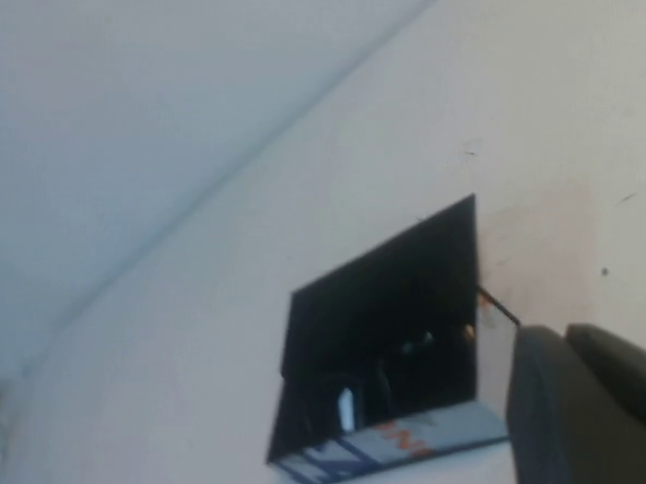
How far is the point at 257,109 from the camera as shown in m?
0.83

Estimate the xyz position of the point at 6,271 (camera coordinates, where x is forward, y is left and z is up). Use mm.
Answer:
(1013, 485, -45)

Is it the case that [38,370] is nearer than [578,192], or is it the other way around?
[578,192]

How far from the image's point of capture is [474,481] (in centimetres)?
34.1

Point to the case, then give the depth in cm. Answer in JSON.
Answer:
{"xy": [402, 287], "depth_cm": 41.1}

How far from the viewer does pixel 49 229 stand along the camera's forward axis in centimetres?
96.4

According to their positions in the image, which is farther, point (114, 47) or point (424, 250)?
point (114, 47)

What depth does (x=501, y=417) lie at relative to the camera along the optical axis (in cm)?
33.0

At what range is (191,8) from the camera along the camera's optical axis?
2.472 ft

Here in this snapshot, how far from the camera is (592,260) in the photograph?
1.187 feet

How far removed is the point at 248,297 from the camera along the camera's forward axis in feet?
2.21

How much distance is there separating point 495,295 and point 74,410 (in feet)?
2.30

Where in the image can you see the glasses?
(347, 405)

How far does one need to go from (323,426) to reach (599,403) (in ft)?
1.06

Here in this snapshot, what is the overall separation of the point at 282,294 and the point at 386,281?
21.1 centimetres

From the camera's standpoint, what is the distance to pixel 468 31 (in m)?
0.65

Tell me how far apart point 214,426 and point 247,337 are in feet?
0.29

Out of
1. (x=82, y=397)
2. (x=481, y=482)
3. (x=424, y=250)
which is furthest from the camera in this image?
(x=82, y=397)

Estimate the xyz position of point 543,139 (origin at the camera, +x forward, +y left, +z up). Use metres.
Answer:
(0.459, -0.150, 0.070)
